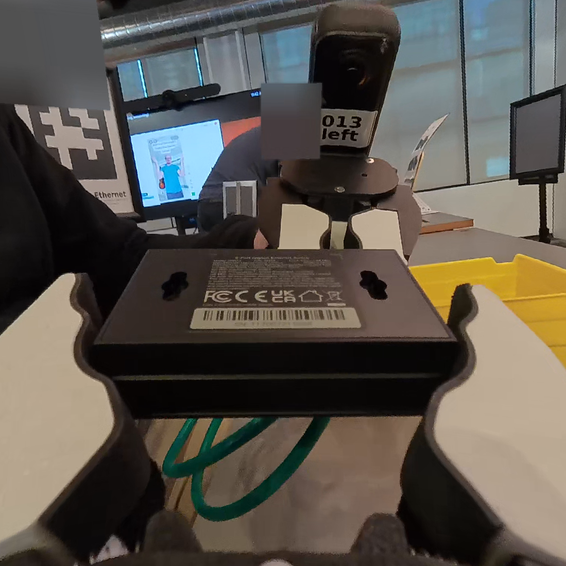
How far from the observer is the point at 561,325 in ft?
1.242

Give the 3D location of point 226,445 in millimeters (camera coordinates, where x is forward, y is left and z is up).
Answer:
(154, 22, -62)

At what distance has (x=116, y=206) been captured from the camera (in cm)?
84.3

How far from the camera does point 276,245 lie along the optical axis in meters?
0.212

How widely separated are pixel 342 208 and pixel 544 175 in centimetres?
178.4

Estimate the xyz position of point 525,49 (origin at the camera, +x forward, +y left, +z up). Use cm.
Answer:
(472.7, -264.5, 253.9)

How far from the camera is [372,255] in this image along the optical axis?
0.434ft

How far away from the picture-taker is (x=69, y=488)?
2.38 inches

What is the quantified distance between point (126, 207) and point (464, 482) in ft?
2.928

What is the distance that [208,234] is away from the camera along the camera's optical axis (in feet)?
1.465

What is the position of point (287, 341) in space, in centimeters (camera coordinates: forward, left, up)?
(9.2, -0.1, -1.3)

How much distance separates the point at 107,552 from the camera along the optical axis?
222mm

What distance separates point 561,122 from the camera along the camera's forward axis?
1.585 meters

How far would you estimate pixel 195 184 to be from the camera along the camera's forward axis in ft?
12.582
